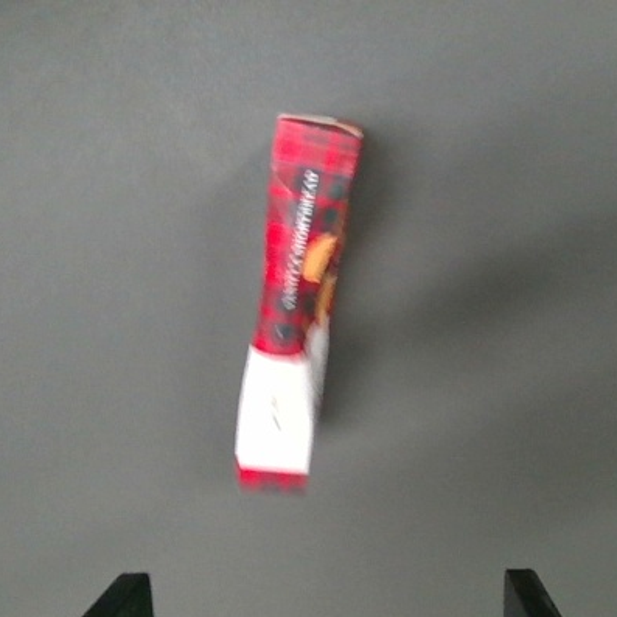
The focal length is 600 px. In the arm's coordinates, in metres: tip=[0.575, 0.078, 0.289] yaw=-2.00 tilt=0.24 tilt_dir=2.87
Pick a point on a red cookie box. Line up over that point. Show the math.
Red cookie box: at (299, 350)
Where the gripper would land: (331, 307)
Offset right in the image ≈ -0.020 m
Offset up in the image ≈ -0.015 m
Image right, in the arm's axes = (cos(yaw), sin(yaw)) = (cos(-2.00), sin(-2.00)) = (-0.416, -0.909)
Image up, in the arm's axes = (-sin(yaw), cos(yaw)) = (0.909, -0.416)
Move = offset right × image right + offset up × image up = -0.020 × (-0.416, -0.909) + (-0.015) × (0.909, -0.416) = (-0.005, 0.024) m
Goal = tip + move = (0.575, 0.078) + (-0.005, 0.024) = (0.570, 0.102) m
Length of the move = √((-0.005)² + 0.024²) = 0.025 m
Already lined up (within 0.02 m)? 0.025 ≥ 0.02, so no
